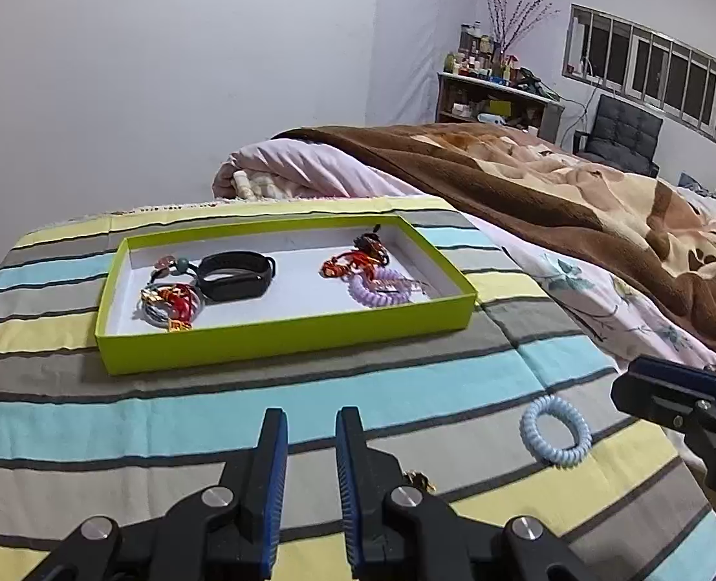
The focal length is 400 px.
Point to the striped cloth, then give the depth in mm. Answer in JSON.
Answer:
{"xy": [121, 428], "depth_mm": 193}

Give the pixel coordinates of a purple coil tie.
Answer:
(379, 289)

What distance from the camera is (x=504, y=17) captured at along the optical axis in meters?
2.087

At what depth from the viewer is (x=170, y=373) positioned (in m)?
0.236

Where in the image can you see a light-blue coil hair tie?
(555,432)

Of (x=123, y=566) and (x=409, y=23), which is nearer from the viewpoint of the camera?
(x=123, y=566)

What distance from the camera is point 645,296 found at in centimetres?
52.6

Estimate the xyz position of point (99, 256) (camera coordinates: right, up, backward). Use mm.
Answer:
(-264, 39, -346)

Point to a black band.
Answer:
[237, 274]

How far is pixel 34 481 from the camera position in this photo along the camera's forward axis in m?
0.148

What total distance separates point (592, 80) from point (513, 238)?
2.279m

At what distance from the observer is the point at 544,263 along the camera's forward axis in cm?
53.2

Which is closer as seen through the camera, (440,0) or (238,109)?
(238,109)

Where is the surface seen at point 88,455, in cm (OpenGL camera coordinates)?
(-15.1, -9.3, -17.4)

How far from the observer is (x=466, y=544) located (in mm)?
62

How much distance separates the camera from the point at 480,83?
6.950ft

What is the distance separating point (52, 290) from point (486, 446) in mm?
383

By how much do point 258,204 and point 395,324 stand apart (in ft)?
0.907

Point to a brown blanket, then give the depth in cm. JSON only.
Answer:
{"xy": [574, 209], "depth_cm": 71.7}

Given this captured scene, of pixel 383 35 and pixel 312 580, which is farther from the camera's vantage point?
pixel 383 35

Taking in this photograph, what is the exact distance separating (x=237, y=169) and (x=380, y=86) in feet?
4.711

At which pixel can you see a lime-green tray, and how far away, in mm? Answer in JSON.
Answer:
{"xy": [276, 335], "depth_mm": 251}

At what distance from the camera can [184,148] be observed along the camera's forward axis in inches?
49.12
